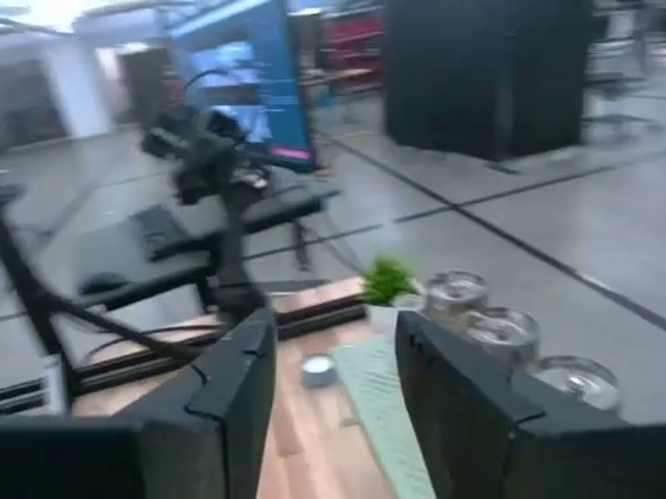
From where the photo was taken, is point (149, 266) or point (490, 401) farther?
point (149, 266)

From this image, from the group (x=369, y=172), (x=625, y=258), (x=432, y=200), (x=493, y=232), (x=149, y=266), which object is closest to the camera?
(x=149, y=266)

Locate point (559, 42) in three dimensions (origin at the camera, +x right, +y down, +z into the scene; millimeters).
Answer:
(1884, -1733, 3926)

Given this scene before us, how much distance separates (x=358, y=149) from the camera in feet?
18.926

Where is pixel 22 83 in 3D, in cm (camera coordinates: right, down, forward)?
(-373.8, -200.3, 509.9)

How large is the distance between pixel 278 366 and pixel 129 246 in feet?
2.538

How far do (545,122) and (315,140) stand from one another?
12.458 feet

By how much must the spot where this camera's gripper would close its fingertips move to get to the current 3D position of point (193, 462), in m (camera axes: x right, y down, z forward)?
(-0.016, 0.004, -0.062)

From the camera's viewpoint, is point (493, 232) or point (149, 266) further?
point (493, 232)

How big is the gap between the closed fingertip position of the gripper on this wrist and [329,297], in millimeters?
957

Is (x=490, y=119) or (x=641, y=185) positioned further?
(x=490, y=119)

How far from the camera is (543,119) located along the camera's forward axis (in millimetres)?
4217

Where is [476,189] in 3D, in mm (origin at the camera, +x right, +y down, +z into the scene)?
(1239, -524, 4047)

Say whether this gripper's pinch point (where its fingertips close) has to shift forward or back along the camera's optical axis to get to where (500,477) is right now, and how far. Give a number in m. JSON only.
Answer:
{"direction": "back", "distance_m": 0.045}

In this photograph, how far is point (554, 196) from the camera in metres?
3.707

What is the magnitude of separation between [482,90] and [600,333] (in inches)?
105.82

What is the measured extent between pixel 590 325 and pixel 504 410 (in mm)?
2544

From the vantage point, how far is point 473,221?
11.479ft

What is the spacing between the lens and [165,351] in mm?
889

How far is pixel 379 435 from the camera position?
1.663 ft

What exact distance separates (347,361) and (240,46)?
92.0cm

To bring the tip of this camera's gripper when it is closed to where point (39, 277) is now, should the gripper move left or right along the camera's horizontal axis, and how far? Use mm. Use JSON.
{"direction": "left", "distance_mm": 528}

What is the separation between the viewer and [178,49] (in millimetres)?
1488

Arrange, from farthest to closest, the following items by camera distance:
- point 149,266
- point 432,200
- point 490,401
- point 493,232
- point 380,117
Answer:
point 380,117
point 432,200
point 493,232
point 149,266
point 490,401

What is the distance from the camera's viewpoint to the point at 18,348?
2665mm

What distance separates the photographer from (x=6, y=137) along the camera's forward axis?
524.4 cm

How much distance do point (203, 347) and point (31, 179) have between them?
5236mm
